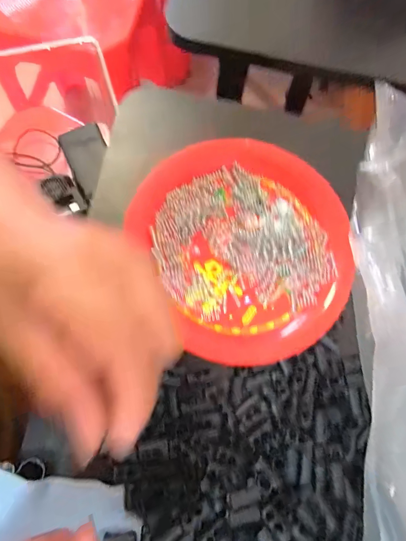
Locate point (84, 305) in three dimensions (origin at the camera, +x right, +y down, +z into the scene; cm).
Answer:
(-3.9, 1.2, 10.4)

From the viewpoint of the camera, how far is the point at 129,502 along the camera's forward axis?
194 mm

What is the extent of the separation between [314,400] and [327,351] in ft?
0.115

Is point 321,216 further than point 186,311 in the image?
Yes

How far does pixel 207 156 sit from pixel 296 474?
0.229 metres

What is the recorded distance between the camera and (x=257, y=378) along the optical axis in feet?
0.709

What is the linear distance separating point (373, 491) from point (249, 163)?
22.3cm

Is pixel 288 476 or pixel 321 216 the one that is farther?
pixel 321 216

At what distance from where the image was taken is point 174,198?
0.244m

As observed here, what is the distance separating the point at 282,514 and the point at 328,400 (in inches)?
2.85

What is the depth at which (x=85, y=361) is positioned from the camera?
0.108m

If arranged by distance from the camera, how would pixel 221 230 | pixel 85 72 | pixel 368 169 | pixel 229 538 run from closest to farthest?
pixel 229 538 → pixel 368 169 → pixel 221 230 → pixel 85 72

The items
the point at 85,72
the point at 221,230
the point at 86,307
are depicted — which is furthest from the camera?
the point at 85,72

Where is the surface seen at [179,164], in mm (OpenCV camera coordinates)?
(-18, -83, 247)

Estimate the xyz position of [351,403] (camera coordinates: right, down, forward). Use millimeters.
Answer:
(100, 89, 214)

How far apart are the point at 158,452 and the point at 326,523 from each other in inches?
4.03

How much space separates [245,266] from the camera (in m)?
0.238

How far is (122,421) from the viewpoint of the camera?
117 millimetres

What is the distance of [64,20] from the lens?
0.665 metres

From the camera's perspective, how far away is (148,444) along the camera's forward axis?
19.6 cm

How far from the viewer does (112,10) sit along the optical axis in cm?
68.5

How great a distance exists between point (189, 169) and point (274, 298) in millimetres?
120

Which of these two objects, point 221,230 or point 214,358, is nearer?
point 214,358
